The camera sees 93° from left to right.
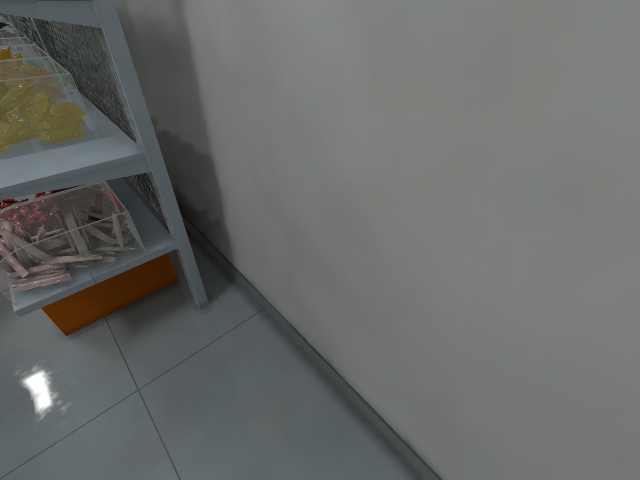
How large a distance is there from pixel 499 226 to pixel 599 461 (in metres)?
0.37

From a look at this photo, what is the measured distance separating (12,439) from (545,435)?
1.34 m

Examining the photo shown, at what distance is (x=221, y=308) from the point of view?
1273mm

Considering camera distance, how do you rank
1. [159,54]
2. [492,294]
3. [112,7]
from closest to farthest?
[492,294], [112,7], [159,54]

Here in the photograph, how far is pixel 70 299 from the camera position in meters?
1.09

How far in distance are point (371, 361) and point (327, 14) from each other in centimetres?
74.7

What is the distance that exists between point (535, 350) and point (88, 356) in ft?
4.38

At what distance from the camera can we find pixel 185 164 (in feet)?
4.11

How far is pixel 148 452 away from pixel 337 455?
0.54 metres

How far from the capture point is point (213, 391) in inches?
40.01

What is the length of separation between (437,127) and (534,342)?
33.0 cm

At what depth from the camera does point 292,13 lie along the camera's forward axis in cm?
50.8

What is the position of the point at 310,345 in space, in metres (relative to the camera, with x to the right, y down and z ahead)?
(-0.033, 0.364, 1.057)

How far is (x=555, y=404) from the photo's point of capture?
45.0cm

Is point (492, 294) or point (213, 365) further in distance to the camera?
point (213, 365)

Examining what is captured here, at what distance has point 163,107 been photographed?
1.16 metres

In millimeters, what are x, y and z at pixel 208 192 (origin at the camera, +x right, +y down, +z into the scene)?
(-432, -184, 1188)

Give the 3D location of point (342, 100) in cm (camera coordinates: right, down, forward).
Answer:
(3.7, -23.0, 50.7)

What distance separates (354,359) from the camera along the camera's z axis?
86.6 centimetres

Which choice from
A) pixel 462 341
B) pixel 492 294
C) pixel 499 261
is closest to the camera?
pixel 499 261

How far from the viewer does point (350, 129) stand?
0.52 m

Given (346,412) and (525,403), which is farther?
(346,412)

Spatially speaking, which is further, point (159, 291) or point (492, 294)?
point (159, 291)
